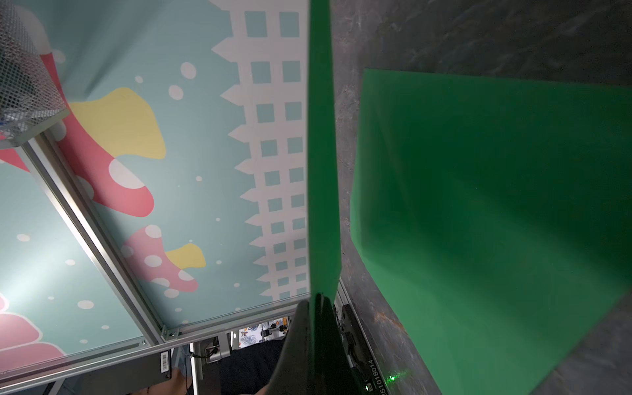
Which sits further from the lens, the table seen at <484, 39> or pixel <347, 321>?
pixel <347, 321>

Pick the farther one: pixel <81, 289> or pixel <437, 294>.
pixel <81, 289>

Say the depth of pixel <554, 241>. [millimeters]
84 mm

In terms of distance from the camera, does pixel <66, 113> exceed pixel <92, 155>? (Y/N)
N

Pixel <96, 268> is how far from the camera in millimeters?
446 mm

